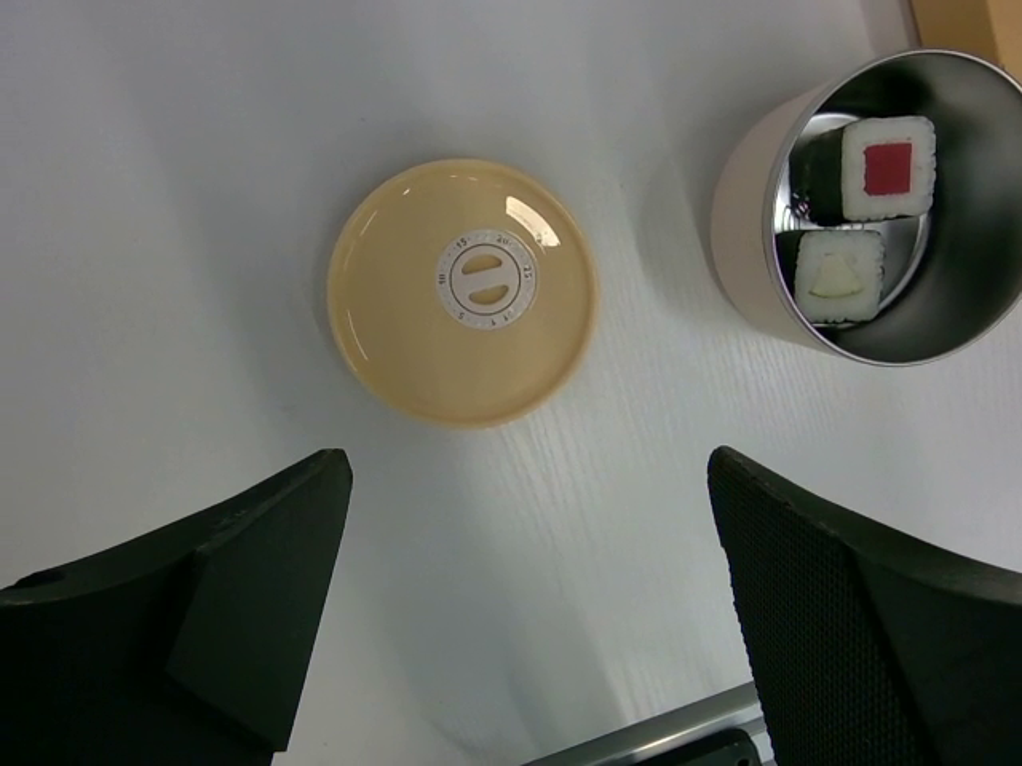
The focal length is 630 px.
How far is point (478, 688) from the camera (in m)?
0.32
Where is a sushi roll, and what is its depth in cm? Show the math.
Location: (871, 168)
Edges: (859, 121), (870, 221)
Span in pixels = sqrt((870 - 859)**2 + (221 - 121)**2) = 101 px
Physical span ~ 4.1 cm
Depth = focal length * physical span / span in pixels = 630 * 4.1 / 101 = 25.6 cm
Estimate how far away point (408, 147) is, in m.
0.26
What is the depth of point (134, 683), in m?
0.07
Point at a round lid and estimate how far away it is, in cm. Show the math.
Location: (463, 278)
Edges: (368, 199), (555, 386)
Span in pixels = sqrt((555 - 368)**2 + (386 - 199)**2) = 264 px
Physical span ~ 11.3 cm
Depth = focal length * physical span / span in pixels = 630 * 11.3 / 264 = 27.0 cm
